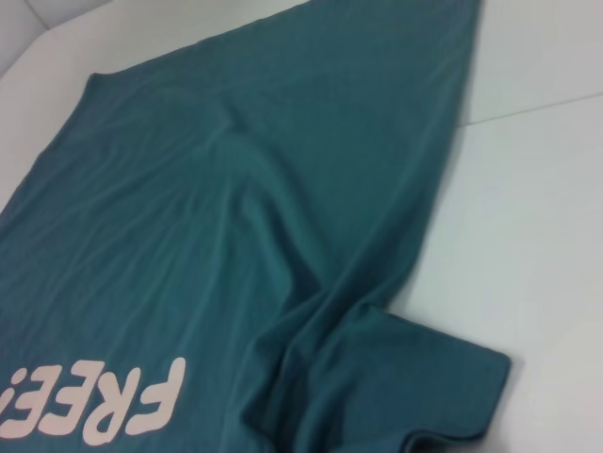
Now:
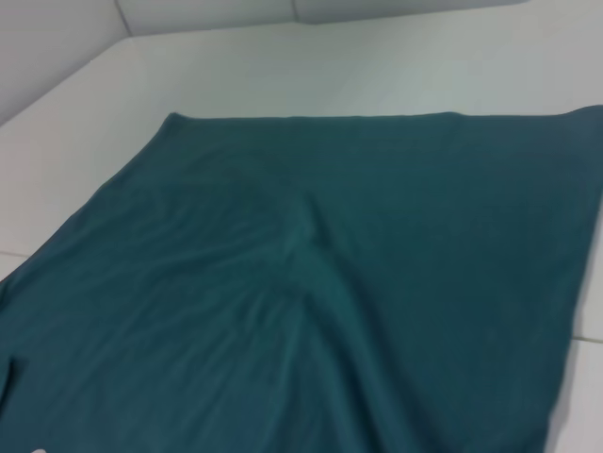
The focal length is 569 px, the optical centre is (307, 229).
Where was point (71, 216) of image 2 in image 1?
[17, 187]
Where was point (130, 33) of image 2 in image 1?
[47, 27]
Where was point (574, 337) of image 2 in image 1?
[461, 125]
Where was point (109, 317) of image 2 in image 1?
[64, 251]
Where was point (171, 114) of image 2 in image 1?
[91, 75]
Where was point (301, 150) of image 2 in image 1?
[213, 64]
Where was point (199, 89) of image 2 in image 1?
[115, 48]
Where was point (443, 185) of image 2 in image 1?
[340, 48]
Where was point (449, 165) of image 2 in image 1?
[344, 30]
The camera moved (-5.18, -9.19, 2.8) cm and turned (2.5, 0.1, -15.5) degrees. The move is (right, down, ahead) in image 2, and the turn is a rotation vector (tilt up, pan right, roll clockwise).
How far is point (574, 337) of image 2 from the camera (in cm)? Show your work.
In image 1: (461, 125)
Lens distortion: small
With the camera's turn undone = (461, 125) rotated by (-2.5, -0.1, 15.5) degrees = (478, 195)
Disparity in y = 195 - 337 = -142 px
Pixels from centre = 195 - 229 = -34 px
Depth = (focal length * move down - pixels from centre * move ahead) / disparity = (569 * (-9.19) - (-34) * 2.8) / (-142) = (-5229.11 - (-95.2)) / (-142) = -5133.91 / (-142) = 36.2 cm
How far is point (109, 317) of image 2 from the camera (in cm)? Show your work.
In image 1: (64, 251)
Lens distortion: small
With the camera's turn undone = (64, 251) rotated by (-2.5, -0.1, 15.5) degrees = (62, 210)
Disparity in y = 210 - 317 = -107 px
Pixels from centre = 210 - 229 = -19 px
Depth = (focal length * move down - pixels from centre * move ahead) / disparity = (569 * (-9.19) - (-19) * 2.8) / (-107) = (-5229.11 - (-53.2)) / (-107) = -5175.91 / (-107) = 48.4 cm
